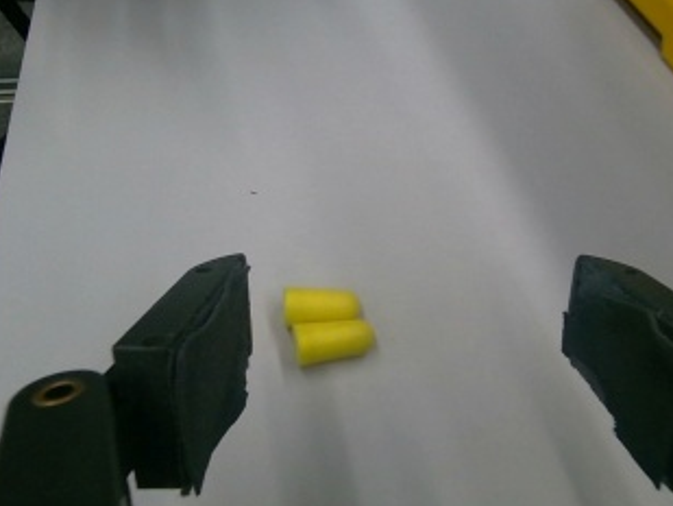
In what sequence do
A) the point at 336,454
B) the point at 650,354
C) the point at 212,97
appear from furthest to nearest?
the point at 212,97
the point at 336,454
the point at 650,354

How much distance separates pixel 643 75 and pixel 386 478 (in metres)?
0.255

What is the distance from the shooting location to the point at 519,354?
15.4 centimetres

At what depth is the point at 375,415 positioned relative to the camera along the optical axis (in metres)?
0.140

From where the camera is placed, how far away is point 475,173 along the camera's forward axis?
19.8 cm

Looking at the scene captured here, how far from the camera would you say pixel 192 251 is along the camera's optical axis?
0.548 ft

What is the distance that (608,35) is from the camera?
0.270 metres

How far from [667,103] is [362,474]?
0.244 meters

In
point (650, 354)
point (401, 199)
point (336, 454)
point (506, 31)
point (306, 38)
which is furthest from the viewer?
point (506, 31)

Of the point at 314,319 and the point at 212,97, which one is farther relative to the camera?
the point at 212,97

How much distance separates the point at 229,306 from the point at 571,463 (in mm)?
116

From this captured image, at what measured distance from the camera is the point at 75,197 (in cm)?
17.6

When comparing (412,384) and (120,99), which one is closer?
(412,384)

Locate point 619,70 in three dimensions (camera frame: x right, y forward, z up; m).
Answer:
(0.157, 0.251, 0.101)

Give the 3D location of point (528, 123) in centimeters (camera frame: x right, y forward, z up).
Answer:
(9.2, 22.0, 6.2)

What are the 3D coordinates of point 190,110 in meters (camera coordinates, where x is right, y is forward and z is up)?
(-0.062, 0.205, 0.061)

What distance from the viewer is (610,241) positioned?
0.604 feet

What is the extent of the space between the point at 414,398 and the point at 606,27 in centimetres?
26.3

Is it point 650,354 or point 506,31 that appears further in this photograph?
point 506,31

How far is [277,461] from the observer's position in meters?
0.132

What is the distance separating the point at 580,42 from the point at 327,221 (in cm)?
19.9

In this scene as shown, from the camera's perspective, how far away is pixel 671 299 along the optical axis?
7.3 centimetres

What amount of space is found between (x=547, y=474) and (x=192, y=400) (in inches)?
4.47
